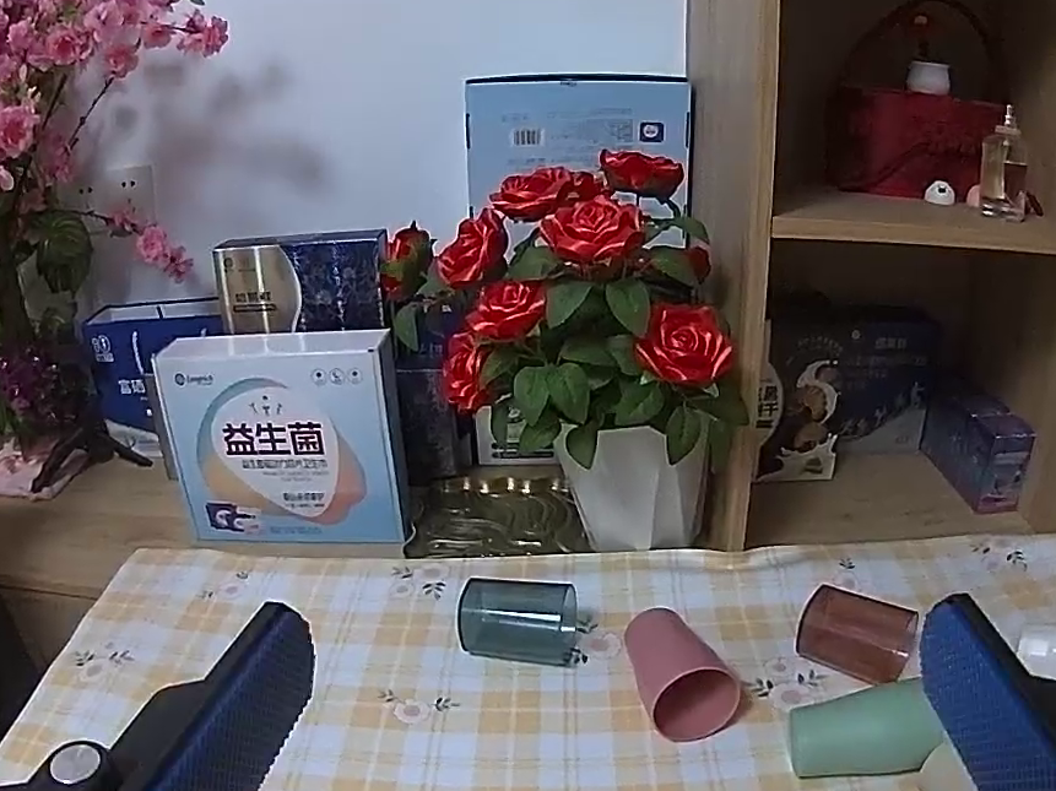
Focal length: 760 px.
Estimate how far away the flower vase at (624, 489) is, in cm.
77.2
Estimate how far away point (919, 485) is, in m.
0.963
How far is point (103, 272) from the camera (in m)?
0.973
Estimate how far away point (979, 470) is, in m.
0.884
